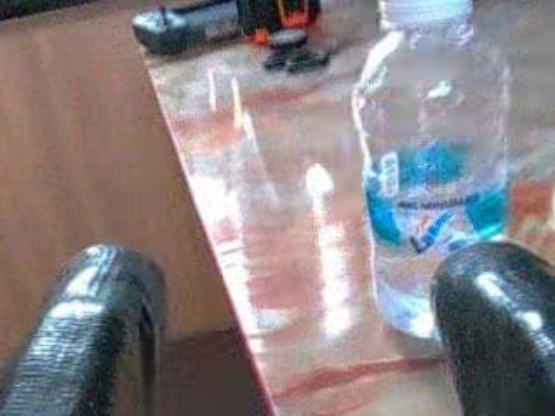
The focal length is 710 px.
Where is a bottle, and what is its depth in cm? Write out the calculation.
Position in the image: (430, 100)
Edges: (362, 147), (505, 147)
Apparent span = 505 - 362 = 143 px
Real span: about 5.1 cm
Distance from the camera = focal length * real span / apparent span = 710 * 5.1 / 143 = 25.3 cm
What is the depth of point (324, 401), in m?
0.254
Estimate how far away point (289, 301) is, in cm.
31.8
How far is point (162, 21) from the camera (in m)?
0.801
